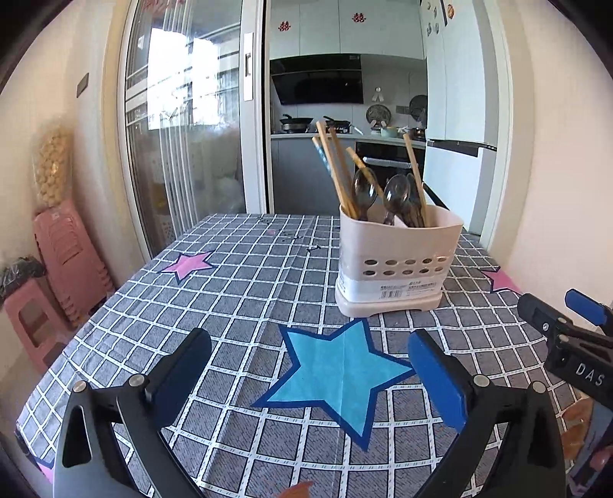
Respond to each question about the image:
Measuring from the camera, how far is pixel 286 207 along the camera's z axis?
218.8cm

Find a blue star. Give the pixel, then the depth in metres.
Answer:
[337, 372], 0.226 metres

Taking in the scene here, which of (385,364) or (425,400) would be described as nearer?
(425,400)

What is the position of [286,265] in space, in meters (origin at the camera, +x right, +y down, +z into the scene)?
(-0.040, 0.006, 0.411)

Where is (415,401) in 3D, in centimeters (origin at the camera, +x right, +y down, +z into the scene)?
(10.4, 13.7, 18.6)

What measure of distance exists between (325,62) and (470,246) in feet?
6.919

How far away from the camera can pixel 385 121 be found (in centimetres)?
197.0

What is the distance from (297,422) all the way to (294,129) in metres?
2.269

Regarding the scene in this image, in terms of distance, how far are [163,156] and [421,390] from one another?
94.4cm

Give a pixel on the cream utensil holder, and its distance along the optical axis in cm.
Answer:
(396,264), 26.0 cm

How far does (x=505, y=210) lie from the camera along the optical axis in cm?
41.1

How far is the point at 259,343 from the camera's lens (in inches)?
10.17

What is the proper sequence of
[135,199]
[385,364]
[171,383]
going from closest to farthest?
[171,383]
[385,364]
[135,199]

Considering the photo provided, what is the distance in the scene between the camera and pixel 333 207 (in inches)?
81.48

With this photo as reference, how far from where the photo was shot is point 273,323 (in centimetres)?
28.9

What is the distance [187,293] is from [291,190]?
1.885m

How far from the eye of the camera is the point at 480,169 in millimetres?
510

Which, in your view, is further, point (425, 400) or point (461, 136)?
point (461, 136)

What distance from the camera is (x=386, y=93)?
1814 mm

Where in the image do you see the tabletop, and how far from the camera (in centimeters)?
(238,291), 34.6 centimeters
